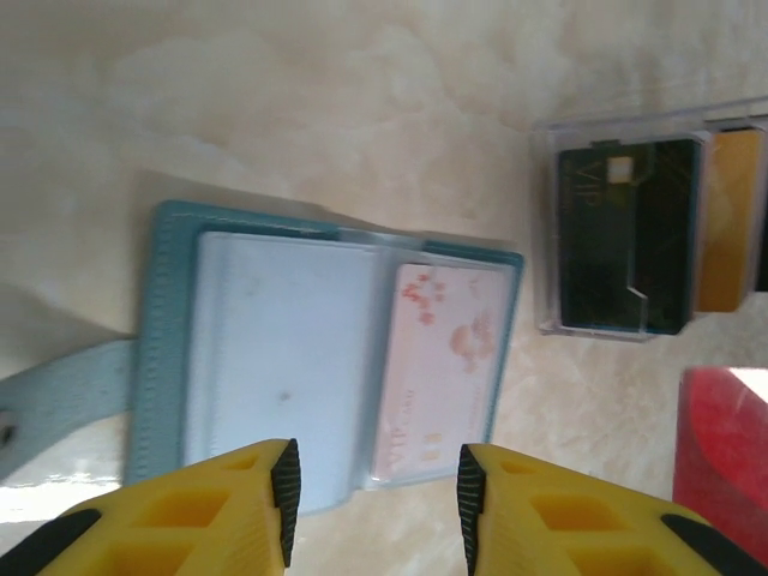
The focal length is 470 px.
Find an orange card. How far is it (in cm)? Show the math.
Location: (730, 222)
Opposite edges: (725, 311), (743, 128)
Size in pixels = √((743 - 725)² + (311 - 128)²) = 184 px
True size ≈ 8.9 cm
Depth = focal length · true size / size in pixels = 470 · 8.9 / 184 = 22.7 cm
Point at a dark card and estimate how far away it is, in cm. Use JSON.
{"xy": [624, 234], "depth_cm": 21.2}
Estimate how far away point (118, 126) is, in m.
0.122
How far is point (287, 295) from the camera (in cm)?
14.7
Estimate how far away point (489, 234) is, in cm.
21.2
